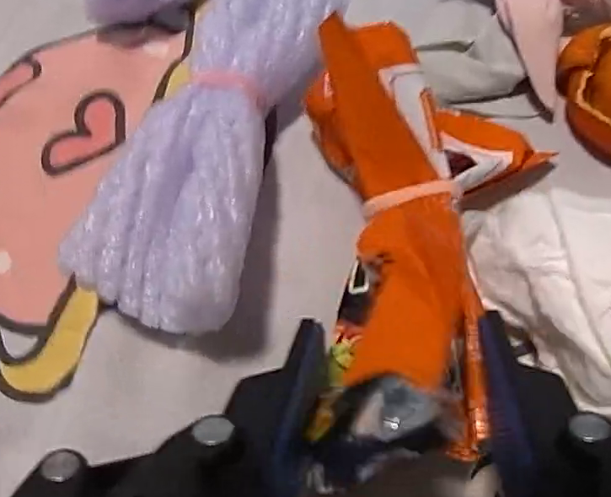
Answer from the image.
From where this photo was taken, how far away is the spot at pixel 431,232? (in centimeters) 12.2 cm
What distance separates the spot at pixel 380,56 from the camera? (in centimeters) 13.4 cm
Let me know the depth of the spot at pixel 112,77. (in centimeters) 19.8 cm
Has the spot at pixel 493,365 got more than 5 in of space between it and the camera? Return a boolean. False
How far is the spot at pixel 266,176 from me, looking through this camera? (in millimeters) 169 mm
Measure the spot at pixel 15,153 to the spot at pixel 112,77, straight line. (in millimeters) 52 mm
